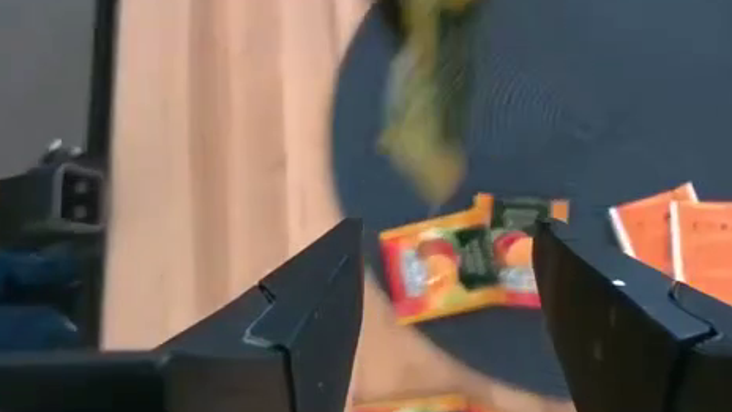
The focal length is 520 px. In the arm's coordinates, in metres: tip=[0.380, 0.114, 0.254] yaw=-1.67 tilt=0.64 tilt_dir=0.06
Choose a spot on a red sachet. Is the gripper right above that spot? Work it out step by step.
Red sachet: pixel (459, 261)
Going straight down, the gripper lands at: (471, 285)
Offset right in the image: about -0.008 m
Offset up in the image: about 0.016 m
Image right, in the arm's axes = (cos(yaw), sin(yaw)) = (cos(-1.67), sin(-1.67)) = (-0.099, -0.995)
Image up, in the arm's axes = (-sin(yaw), cos(yaw)) = (0.995, -0.099)
Move = offset right * image right + offset up * image up = -0.008 * (-0.099, -0.995) + 0.016 * (0.995, -0.099) = (0.017, 0.006) m
Target = tip + move = (0.380, 0.114) + (0.017, 0.006) = (0.397, 0.120) m
Distance to move = sqrt(0.017^2 + 0.006^2) = 0.018 m
Lined up (within 0.02 m)? 0.018 < 0.02, so yes
